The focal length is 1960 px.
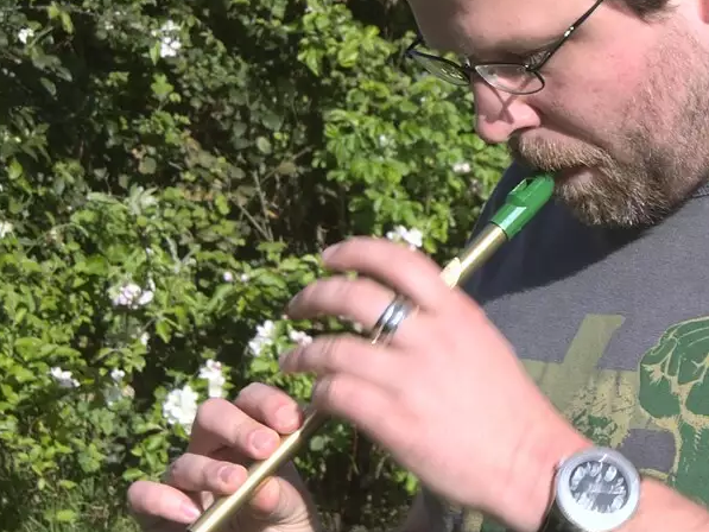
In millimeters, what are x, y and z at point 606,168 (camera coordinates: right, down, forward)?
(226, -88, 1752)

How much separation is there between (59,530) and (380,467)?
94 cm

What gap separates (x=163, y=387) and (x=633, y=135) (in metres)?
3.75

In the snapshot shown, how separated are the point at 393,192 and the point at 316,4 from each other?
609mm

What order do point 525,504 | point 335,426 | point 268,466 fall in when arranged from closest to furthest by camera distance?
point 525,504
point 268,466
point 335,426

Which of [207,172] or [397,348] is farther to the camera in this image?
[207,172]

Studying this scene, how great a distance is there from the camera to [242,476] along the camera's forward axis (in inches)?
71.2

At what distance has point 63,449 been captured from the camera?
5.21m

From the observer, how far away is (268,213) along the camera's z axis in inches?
225

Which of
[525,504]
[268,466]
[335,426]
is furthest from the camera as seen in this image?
[335,426]

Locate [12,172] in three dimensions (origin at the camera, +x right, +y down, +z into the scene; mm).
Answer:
(-872, -241, 5167)

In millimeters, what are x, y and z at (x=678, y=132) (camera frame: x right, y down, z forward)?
(286, -118, 1719)

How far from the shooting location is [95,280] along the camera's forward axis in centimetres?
531

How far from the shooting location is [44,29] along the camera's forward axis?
5.21 m

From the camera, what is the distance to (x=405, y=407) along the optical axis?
1.46 m

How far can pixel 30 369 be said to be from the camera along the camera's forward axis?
16.8 ft

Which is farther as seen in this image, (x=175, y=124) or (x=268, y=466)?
(x=175, y=124)

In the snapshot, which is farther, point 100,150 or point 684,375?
point 100,150

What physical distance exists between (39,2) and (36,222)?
1.92 feet

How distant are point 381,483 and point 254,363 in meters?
0.80

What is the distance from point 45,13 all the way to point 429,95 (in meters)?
1.03

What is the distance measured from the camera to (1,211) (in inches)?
207

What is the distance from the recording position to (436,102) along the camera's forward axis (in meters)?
5.26
